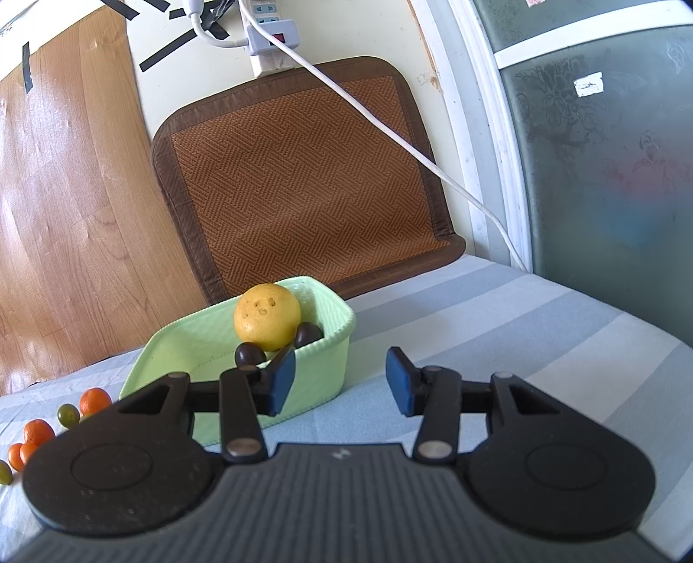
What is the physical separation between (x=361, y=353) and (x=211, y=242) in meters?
0.270

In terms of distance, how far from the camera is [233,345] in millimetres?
319

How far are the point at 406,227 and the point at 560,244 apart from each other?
22.9 centimetres

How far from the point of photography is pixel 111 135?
0.351 metres

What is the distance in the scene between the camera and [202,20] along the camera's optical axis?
335 mm

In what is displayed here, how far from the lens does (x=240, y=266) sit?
0.435 m

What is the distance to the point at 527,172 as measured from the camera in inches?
14.31

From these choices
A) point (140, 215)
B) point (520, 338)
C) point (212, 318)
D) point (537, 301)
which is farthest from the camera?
point (140, 215)

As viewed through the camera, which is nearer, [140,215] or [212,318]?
[212,318]

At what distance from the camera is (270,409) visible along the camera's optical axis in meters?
0.093

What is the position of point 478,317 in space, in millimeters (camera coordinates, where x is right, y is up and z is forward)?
(118, -33, 251)

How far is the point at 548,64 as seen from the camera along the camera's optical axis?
0.238 metres

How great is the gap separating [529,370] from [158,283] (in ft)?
1.530

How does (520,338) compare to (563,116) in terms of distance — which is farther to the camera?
(563,116)

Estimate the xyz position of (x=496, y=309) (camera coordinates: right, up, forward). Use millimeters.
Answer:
(136, -27, 253)

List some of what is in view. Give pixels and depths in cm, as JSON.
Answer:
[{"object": "basket", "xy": [312, 381], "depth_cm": 19.2}, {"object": "yellow fruit", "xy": [267, 315], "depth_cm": 27.1}]

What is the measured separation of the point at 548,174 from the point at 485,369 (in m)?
0.288

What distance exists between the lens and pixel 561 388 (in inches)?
5.85
